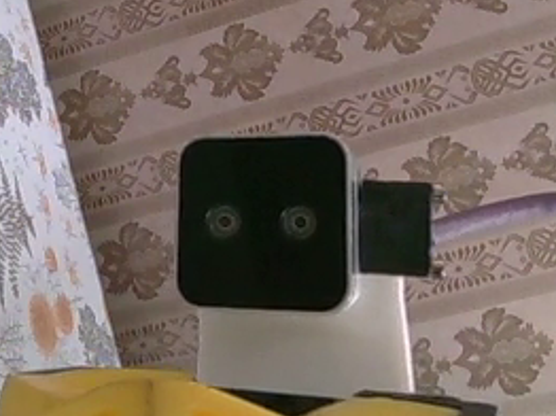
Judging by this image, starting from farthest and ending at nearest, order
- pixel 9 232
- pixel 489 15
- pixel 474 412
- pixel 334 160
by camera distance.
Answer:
pixel 489 15, pixel 9 232, pixel 334 160, pixel 474 412

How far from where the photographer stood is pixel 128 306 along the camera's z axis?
72.6 cm

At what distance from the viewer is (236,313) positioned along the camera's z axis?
20.2 cm

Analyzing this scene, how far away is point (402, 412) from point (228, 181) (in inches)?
3.00

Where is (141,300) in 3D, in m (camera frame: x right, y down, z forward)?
(-0.120, 0.080, 0.725)

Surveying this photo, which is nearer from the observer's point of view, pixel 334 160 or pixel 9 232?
pixel 334 160

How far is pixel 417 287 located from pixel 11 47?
14.87 inches

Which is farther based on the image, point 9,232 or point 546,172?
point 546,172

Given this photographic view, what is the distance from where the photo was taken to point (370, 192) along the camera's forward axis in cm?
20.4

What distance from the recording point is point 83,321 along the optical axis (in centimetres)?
62.0

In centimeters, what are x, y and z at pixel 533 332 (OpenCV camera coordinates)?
(19.6, 9.5, 70.2)

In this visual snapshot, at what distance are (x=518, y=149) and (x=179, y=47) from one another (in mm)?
291

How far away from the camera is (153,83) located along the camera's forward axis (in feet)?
2.367

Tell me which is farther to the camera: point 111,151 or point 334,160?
point 111,151

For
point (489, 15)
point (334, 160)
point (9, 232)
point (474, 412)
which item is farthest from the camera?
point (489, 15)

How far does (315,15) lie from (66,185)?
0.835ft

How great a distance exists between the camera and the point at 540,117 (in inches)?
27.38

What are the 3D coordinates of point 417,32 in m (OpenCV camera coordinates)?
(0.113, -0.146, 0.701)

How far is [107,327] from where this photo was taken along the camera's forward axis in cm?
67.1

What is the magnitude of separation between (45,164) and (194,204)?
0.450 meters

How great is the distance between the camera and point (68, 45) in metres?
0.727

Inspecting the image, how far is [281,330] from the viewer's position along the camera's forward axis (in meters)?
0.201

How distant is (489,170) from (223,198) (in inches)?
20.95
